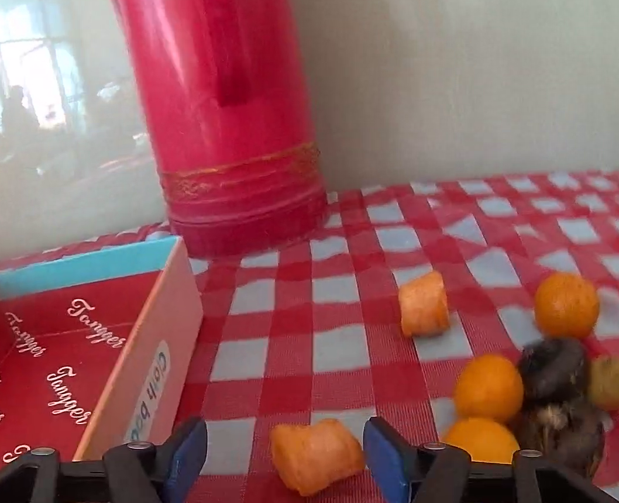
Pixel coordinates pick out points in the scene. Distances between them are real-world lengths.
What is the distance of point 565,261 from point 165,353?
269mm

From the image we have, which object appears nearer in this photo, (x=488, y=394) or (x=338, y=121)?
(x=488, y=394)

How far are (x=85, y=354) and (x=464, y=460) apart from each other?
25.0cm

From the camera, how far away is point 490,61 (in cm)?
43.4

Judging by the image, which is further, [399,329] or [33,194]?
[33,194]

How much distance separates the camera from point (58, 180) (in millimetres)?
482

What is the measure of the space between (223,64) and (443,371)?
25.0 cm

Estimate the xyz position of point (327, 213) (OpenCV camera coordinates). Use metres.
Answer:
(0.017, -0.036, 0.407)

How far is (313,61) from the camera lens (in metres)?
0.439

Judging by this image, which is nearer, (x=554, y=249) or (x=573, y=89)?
(x=554, y=249)

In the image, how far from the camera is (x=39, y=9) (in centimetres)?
39.5

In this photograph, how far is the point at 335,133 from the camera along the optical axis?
1.549 feet

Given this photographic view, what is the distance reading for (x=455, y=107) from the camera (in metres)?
0.459

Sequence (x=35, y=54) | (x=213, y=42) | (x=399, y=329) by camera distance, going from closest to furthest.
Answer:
1. (x=399, y=329)
2. (x=213, y=42)
3. (x=35, y=54)

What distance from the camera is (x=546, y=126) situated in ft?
1.514

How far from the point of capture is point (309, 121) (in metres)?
0.372

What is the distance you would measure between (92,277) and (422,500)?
0.265 meters

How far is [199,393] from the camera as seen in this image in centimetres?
21.5

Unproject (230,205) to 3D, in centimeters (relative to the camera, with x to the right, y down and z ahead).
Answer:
(-6.3, -3.8, 34.5)

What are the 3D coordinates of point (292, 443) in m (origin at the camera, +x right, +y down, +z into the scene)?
(-0.006, 0.070, 0.150)

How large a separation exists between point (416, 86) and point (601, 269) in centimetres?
28.1

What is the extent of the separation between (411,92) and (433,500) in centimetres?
45.2

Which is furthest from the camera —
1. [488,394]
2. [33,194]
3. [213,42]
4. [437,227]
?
[33,194]
